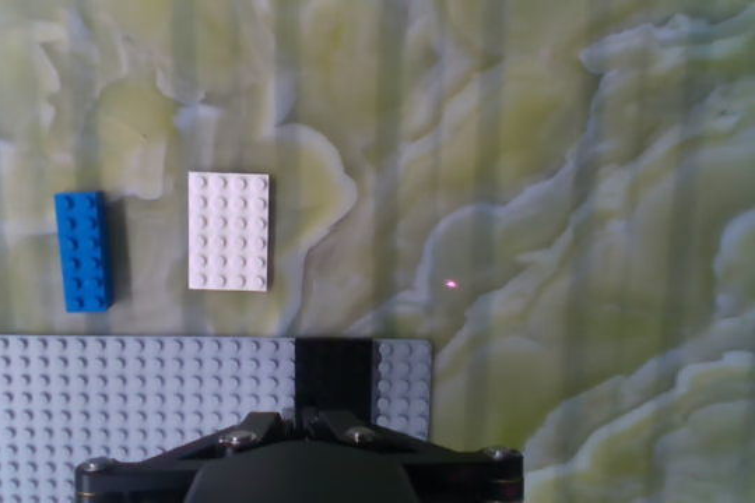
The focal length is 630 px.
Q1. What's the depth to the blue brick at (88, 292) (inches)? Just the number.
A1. 9.9

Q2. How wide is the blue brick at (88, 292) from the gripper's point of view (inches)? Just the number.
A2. 0.7

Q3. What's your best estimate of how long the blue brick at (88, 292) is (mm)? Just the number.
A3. 48

